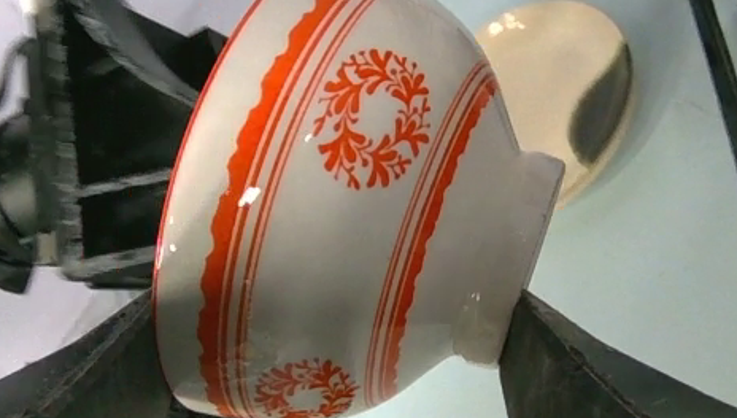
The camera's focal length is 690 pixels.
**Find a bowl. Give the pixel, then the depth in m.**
345,193, 0.115 m

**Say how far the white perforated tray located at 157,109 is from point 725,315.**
No white perforated tray in view.

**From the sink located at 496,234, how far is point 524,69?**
No sink in view.

